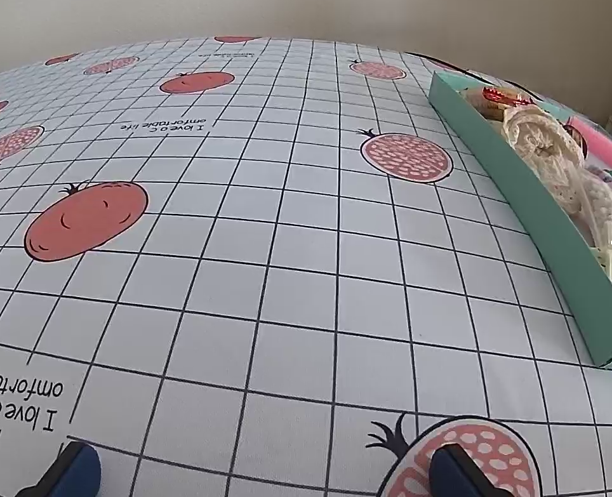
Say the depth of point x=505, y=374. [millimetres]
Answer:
Depth: 134 mm.
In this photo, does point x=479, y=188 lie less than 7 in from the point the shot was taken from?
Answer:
nope
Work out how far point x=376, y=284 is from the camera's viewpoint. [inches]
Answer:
Approximately 6.4 in.
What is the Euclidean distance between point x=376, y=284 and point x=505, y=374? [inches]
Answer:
Close to 2.6 in.
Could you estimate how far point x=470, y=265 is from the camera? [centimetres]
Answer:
That's 17.9 cm.
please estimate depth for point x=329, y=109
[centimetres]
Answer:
30.2 cm or so.
